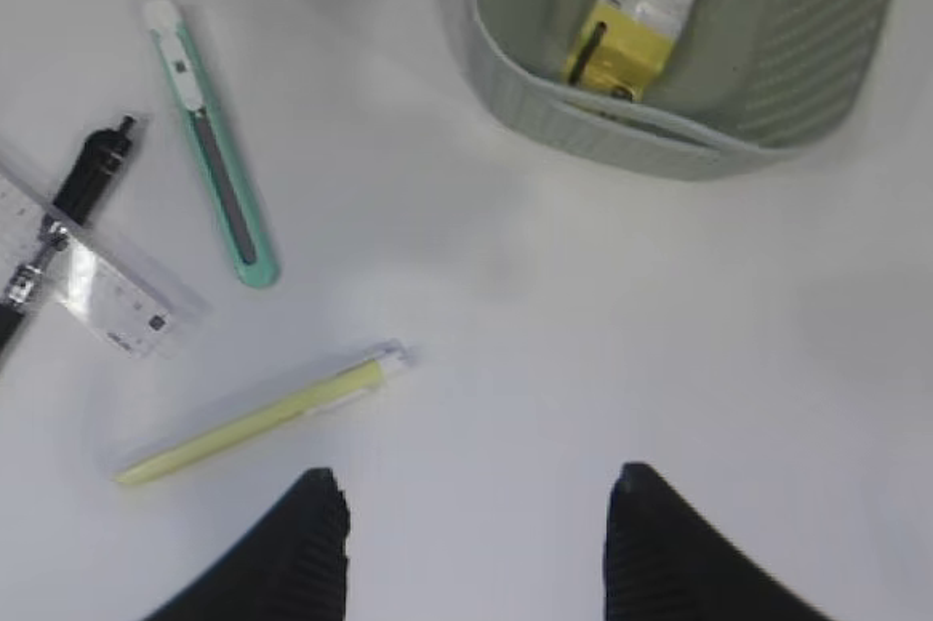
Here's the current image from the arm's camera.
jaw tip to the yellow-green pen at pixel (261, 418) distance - 22.6 centimeters
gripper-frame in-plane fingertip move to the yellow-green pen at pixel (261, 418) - left by 8.5 centimeters / down by 9.9 centimeters
